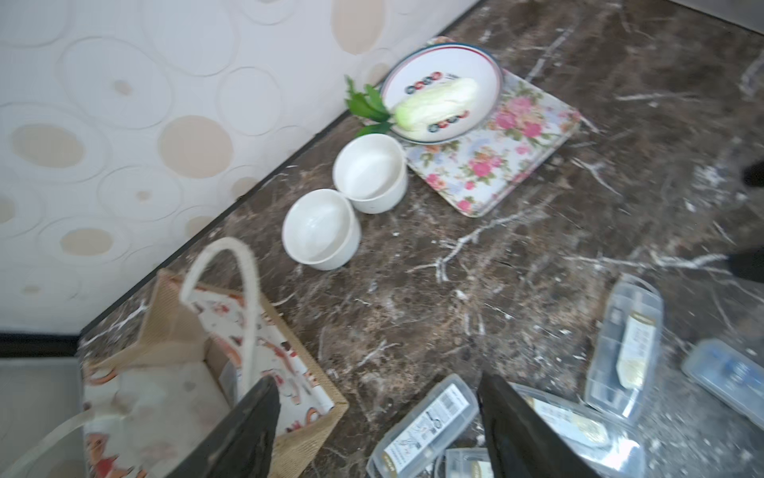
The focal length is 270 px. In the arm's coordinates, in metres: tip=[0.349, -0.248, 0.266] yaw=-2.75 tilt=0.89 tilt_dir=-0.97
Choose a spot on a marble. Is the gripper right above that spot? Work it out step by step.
Marble: pixel (460, 294)
Going straight down, the gripper lands at: (433, 368)
Error right in the image ~ 0.041 m
Error up in the image ~ 0.081 m
Image right, in the arm's axes = (cos(yaw), sin(yaw)) = (cos(-2.75), sin(-2.75)) = (-0.924, -0.382)
Image up, in the arm's axes = (-sin(yaw), cos(yaw)) = (0.382, -0.924)
Move = error right * image right + error up * image up = 0.041 * (-0.924, -0.382) + 0.081 * (0.382, -0.924) = (-0.007, -0.091) m
Goal = tip + move = (0.349, -0.248) + (-0.007, -0.091) = (0.342, -0.339) m
Length of the move = sqrt((-0.007)**2 + (-0.091)**2) = 0.091 m
Lined up (within 0.02 m)? 0.091 >= 0.02, so no
